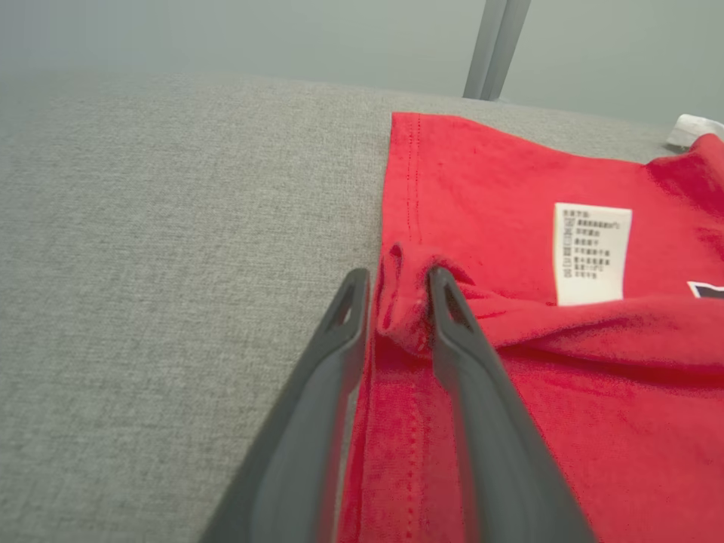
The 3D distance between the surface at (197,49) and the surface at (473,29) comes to 423 mm.
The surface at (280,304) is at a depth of 143 mm.
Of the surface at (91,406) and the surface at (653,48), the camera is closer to the surface at (91,406).
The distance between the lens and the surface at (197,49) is 558 mm.
